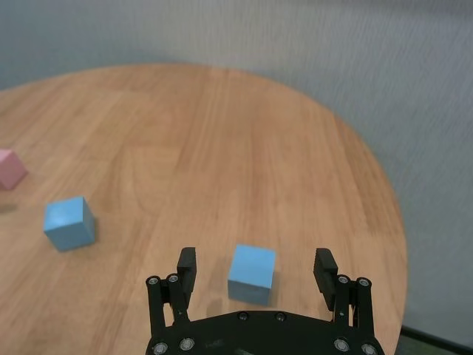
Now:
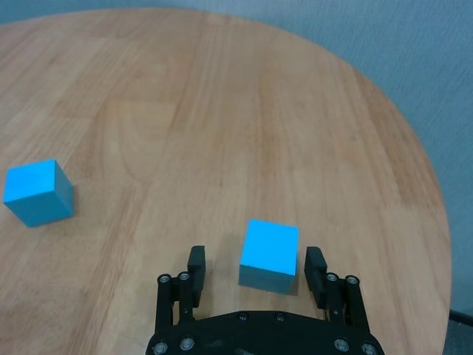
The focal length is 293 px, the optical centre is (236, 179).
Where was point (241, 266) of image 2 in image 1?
[229, 281]
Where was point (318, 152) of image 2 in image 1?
[300, 189]
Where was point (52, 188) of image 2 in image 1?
[81, 219]
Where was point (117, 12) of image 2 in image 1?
[132, 68]
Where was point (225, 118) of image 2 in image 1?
[222, 160]
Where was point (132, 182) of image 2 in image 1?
[143, 214]
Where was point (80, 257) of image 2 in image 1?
[101, 276]
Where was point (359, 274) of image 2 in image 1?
hidden
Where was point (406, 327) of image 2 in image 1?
hidden
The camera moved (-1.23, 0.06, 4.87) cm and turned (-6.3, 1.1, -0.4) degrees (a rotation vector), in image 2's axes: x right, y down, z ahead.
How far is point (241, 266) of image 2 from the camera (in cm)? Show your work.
In image 1: (229, 281)
Lens distortion: small
Corrected for the turn = (229, 281) rotated by (6.3, -1.1, 0.4) degrees = (223, 246)
Disparity in y = 246 - 266 = -20 px
Pixels from centre = 246 - 179 = 67 px
Depth = (focal length * move down - pixels from centre * move ahead) / disparity = (293 * 0.06 - 67 * 4.87) / (-20) = (17.58 - 326.29) / (-20) = -308.71 / (-20) = 15.4 cm
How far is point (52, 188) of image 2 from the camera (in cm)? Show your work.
In image 1: (81, 219)
Lens distortion: small
Corrected for the turn = (81, 219) rotated by (6.3, -1.1, 0.4) degrees = (75, 186)
Disparity in x = 75 - 52 = 23 px
Pixels from centre = 75 - 236 = -161 px
Depth = (focal length * move right - pixels from centre * move ahead) / disparity = (293 * (-1.23) - (-161) * 4.87) / 23 = (-360.39 - (-784.07)) / 23 = 423.68 / 23 = 18.4 cm
